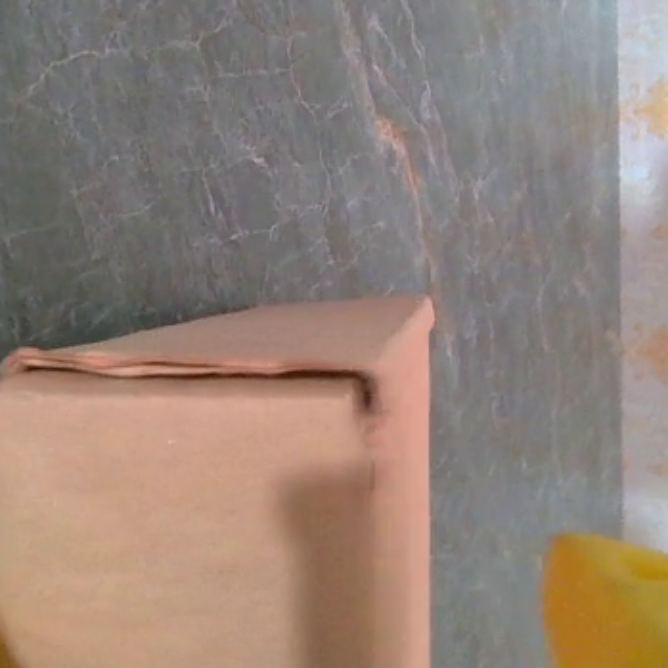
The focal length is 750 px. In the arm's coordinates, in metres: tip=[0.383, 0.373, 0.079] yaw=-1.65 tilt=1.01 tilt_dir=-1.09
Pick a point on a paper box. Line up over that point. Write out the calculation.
Paper box: pixel (203, 487)
Going straight down, the gripper lands at: (22, 497)
Offset right in the image ~ -0.025 m (measured parallel to the ground, though from here the point appears right of the landing spot)
Offset up in the image ~ 0.016 m
Image right, in the arm's axes = (cos(yaw), sin(yaw)) = (cos(-1.65), sin(-1.65)) = (-0.079, -0.997)
Image up, in the arm's axes = (-sin(yaw), cos(yaw)) = (0.997, -0.079)
Move = offset right * image right + offset up * image up = -0.025 * (-0.079, -0.997) + 0.016 * (0.997, -0.079) = (0.018, 0.024) m
New position = tip + move = (0.383, 0.373) + (0.018, 0.024) = (0.401, 0.397) m
Length of the move = sqrt(0.018**2 + 0.024**2) = 0.030 m
Lined up before moving (within 0.02 m)? 0.030 >= 0.02, so no
